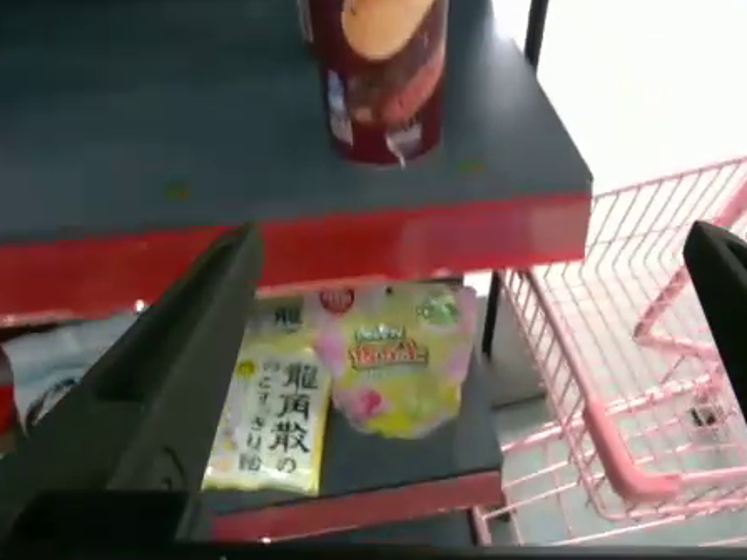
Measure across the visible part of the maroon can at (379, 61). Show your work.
Actual size ≈ 6.3 cm
Edges: (320, 61), (443, 61)
Apparent size = 443 − 320 = 123 px
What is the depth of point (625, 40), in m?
2.18
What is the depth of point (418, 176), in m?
0.31
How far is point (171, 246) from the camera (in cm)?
27.6
